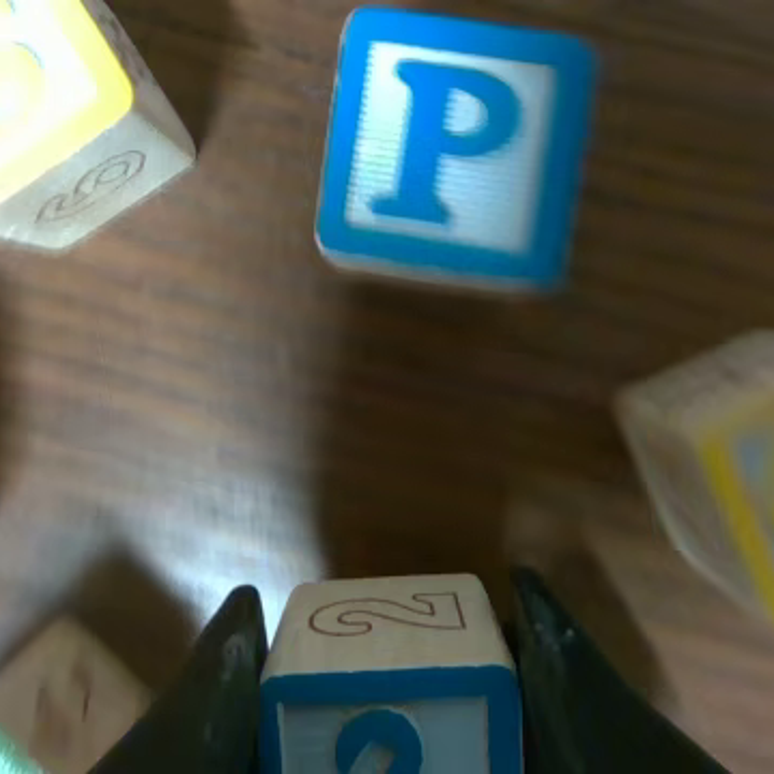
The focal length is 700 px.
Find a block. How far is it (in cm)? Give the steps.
Pixel: (388, 676)
Opposite edges: (263, 674), (514, 674)
Span in pixels = 514 - 263 = 251 px
Physical span ≈ 2.7 cm
Distance from the camera = focal length * physical span / span in pixels = 700 * 2.7 / 251 = 7.5 cm
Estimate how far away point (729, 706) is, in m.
0.121
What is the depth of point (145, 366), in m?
0.119
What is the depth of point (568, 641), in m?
0.073
